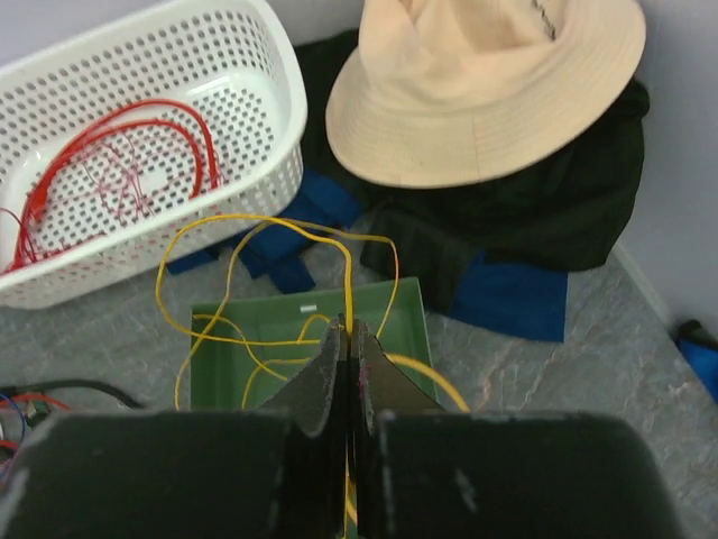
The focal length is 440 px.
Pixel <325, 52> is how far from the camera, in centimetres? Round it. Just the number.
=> 50
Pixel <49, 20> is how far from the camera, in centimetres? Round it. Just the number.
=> 40
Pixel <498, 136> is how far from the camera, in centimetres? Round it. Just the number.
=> 34
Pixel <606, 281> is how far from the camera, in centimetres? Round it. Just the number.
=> 42
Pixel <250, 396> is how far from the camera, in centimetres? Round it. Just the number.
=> 37
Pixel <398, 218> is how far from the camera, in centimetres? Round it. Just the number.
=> 38
